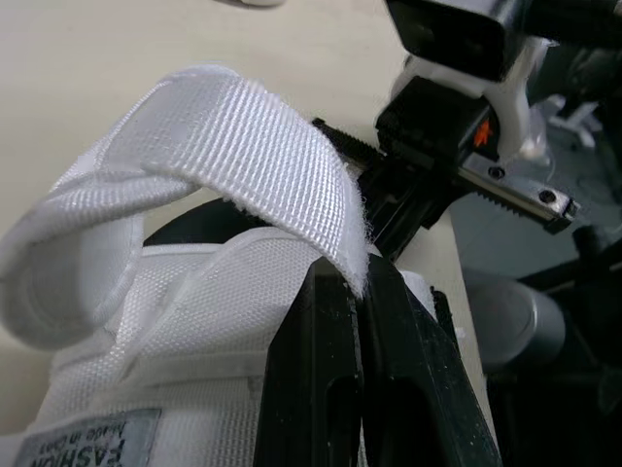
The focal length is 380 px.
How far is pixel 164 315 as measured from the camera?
0.368 feet

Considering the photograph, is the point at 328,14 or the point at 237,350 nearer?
the point at 237,350

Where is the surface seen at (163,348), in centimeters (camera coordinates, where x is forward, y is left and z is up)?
(10.5, 4.1, -3.2)

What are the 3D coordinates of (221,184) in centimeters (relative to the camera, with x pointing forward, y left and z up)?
(6.0, 1.4, 0.8)

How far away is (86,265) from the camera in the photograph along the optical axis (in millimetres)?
83

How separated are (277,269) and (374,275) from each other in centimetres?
5.8

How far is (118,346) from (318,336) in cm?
7.2

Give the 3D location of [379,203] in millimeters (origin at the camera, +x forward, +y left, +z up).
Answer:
(165, -29, 13)

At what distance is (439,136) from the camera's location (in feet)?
0.481

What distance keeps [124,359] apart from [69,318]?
2.4 cm

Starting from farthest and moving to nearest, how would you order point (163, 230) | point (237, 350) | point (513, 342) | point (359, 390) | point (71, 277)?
point (513, 342), point (163, 230), point (237, 350), point (71, 277), point (359, 390)

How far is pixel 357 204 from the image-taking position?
0.081 m

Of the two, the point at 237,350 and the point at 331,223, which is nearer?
the point at 331,223

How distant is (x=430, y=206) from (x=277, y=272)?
77mm

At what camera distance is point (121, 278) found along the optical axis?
9.9 cm

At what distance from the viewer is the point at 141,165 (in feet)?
0.200

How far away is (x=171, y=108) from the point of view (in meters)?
0.066

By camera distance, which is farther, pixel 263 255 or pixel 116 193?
pixel 263 255

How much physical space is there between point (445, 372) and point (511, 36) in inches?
4.20

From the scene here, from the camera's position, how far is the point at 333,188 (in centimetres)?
7.2

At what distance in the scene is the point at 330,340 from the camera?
61 millimetres

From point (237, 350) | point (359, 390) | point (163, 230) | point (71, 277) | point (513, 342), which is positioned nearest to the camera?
point (359, 390)

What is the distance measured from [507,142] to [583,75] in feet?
0.282
